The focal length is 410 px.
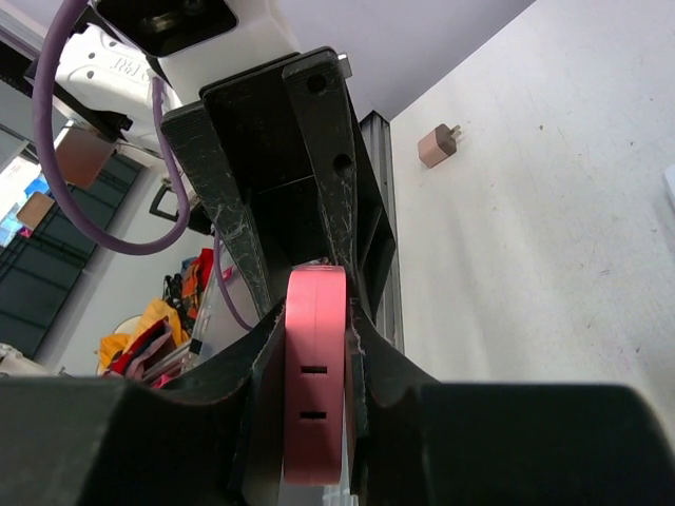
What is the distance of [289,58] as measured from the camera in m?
0.165

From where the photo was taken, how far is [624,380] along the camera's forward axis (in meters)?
0.277

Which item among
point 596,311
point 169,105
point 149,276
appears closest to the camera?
point 596,311

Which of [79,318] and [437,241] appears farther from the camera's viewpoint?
[79,318]

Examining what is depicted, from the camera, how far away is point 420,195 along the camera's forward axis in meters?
0.558

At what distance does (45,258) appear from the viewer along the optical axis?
9.178 ft

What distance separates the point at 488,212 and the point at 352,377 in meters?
0.409

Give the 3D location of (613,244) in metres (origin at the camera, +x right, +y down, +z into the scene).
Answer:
(0.221, -0.012, 0.328)

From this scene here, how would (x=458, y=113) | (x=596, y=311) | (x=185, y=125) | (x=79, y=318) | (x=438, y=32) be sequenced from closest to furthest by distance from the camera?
(x=185, y=125) → (x=596, y=311) → (x=458, y=113) → (x=438, y=32) → (x=79, y=318)

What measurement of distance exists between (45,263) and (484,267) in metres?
3.202

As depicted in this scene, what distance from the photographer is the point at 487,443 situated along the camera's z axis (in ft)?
0.100

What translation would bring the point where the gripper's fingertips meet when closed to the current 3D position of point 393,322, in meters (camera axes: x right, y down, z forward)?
(0.070, 0.055, 0.323)

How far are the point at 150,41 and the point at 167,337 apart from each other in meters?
1.042

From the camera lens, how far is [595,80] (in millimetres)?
424

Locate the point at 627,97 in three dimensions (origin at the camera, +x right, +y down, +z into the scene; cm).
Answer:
(27.3, -15.2, 38.5)

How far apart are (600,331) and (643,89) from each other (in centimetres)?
23.9

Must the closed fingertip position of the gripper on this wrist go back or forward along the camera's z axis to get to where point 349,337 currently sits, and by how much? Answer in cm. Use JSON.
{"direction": "back", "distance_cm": 4.6}

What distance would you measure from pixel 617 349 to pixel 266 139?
0.917 ft

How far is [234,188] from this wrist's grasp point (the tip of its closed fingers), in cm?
6.4

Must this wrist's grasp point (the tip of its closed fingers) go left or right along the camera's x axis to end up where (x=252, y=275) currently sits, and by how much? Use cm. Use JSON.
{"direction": "left", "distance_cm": 2.9}

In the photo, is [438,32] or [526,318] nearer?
[526,318]

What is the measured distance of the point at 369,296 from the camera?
0.626 ft

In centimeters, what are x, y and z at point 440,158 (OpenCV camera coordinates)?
(13.7, -13.5, 55.3)

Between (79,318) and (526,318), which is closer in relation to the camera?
(526,318)

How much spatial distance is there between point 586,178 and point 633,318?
5.69 inches

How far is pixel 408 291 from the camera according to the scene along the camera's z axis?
483 millimetres

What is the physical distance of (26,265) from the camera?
2.726 meters
